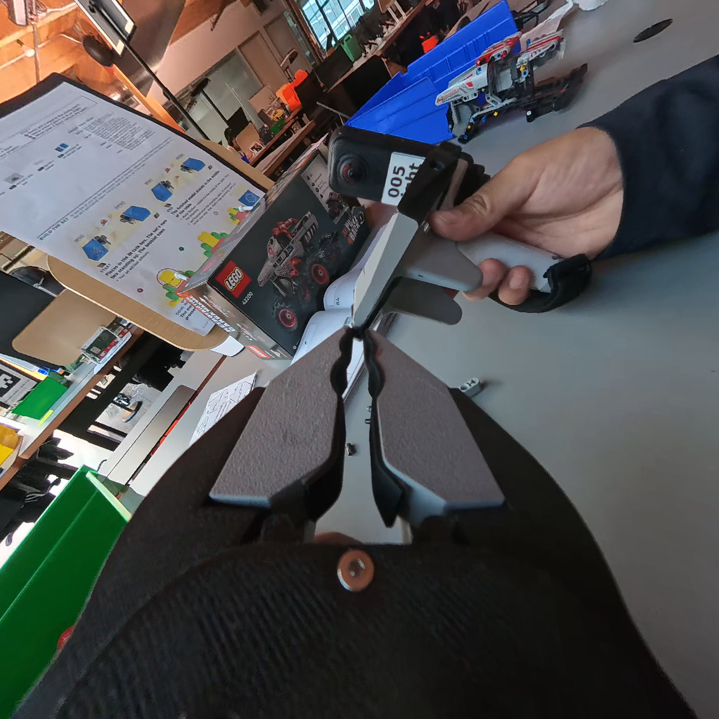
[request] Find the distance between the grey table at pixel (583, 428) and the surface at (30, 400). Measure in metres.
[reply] Roughly 2.118 meters in a straight line.
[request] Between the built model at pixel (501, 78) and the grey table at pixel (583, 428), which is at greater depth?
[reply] The built model lies farther out.
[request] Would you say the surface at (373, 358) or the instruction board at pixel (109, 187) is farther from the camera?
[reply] It's the instruction board at pixel (109, 187).
